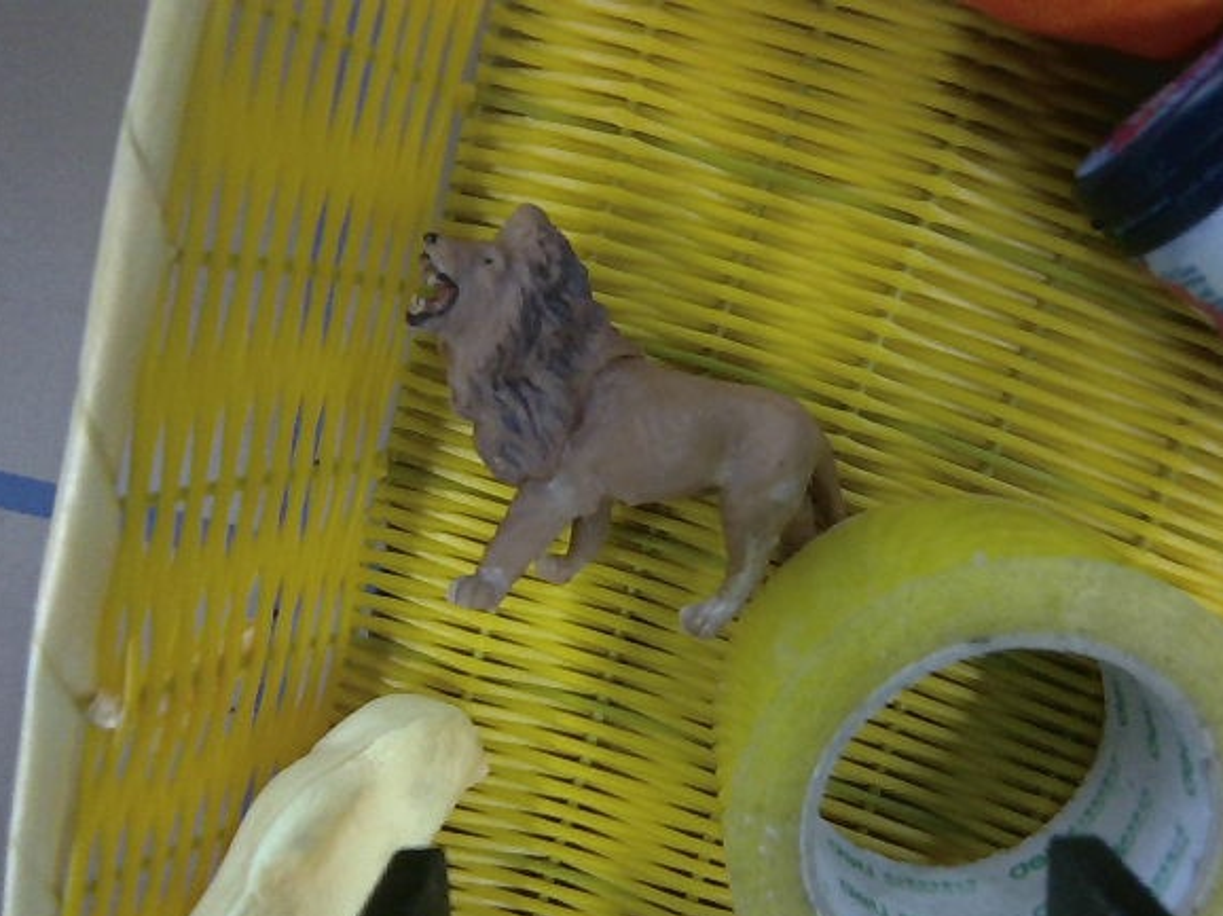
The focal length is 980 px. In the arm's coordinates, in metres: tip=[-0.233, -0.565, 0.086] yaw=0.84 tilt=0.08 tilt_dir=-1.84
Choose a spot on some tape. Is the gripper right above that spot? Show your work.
Tape: at (925, 587)
Spot straight below the gripper: (742, 795)
Offset right in the image ≈ 0.034 m
Offset up in the image ≈ 0.040 m
Image right, in the arm's axes = (cos(yaw), sin(yaw)) = (cos(0.84), sin(0.84)) = (0.667, 0.745)
Image up, in the arm's axes = (-sin(yaw), cos(yaw)) = (-0.745, 0.667)
Move = offset right × image right + offset up × image up = 0.034 × (0.667, 0.745) + 0.040 × (-0.745, 0.667) = (-0.007, 0.052) m
Goal = tip + move = (-0.233, -0.565) + (-0.007, 0.052) = (-0.240, -0.513) m
Length of the move = √((-0.007)² + 0.052²) = 0.052 m
Lined up (within 0.02 m)? 0.052 ≥ 0.02, so no
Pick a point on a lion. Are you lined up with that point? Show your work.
Lion: at (582, 422)
Spot straight below the gripper: (742, 795)
Offset right in the image ≈ -0.032 m
Offset up in the image ≈ 0.070 m
Image right, in the arm's axes = (cos(yaw), sin(yaw)) = (cos(0.84), sin(0.84)) = (0.667, 0.745)
Image up, in the arm's axes = (-sin(yaw), cos(yaw)) = (-0.745, 0.667)
Move = offset right × image right + offset up × image up = -0.032 × (0.667, 0.745) + 0.070 × (-0.745, 0.667) = (-0.073, 0.023) m
Goal = tip + move = (-0.233, -0.565) + (-0.073, 0.023) = (-0.306, -0.542) m
Length of the move = √((-0.073)² + 0.023²) = 0.077 m
Lined up (within 0.02 m)? 0.077 ≥ 0.02, so no
